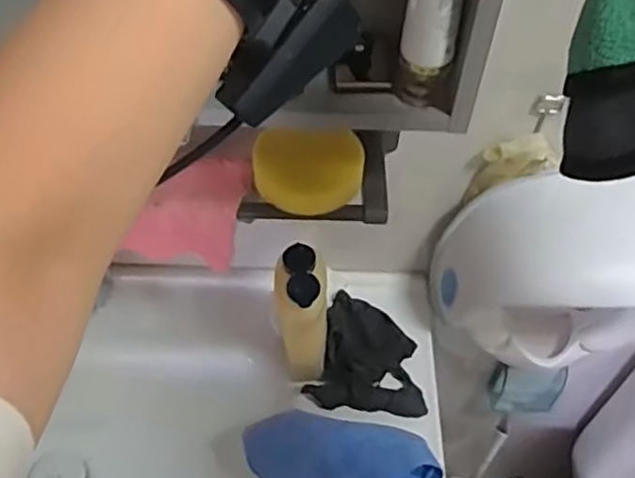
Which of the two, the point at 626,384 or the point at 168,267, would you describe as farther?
the point at 626,384

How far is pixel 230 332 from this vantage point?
0.86 meters

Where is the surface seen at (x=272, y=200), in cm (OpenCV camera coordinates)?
(-4.1, -3.4, 58.0)

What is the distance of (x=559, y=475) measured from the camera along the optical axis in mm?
1307

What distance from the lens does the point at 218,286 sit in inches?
33.40

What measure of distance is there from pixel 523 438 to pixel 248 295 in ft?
2.56

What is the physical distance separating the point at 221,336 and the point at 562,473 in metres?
0.84

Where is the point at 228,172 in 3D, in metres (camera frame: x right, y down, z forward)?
(-0.083, -0.062, 0.604)

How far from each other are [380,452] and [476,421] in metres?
0.83

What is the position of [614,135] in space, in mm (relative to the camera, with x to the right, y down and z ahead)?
(120, -42, 259)

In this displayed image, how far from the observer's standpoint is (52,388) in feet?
0.74

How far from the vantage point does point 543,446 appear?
132.0cm

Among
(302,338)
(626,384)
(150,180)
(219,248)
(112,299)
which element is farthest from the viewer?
(626,384)

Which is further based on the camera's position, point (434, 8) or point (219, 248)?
point (219, 248)

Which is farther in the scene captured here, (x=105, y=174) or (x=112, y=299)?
(x=112, y=299)

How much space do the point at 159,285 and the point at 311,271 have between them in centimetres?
27.2

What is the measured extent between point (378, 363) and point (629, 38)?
578mm

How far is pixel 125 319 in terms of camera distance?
32.07 inches

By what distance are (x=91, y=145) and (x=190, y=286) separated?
0.64 metres

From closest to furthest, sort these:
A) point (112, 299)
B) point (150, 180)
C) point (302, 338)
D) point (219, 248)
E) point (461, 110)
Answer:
point (150, 180), point (461, 110), point (219, 248), point (302, 338), point (112, 299)

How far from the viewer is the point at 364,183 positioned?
23.44 inches

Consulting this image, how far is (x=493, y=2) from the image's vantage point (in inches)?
16.09

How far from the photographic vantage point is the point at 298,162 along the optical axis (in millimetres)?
567
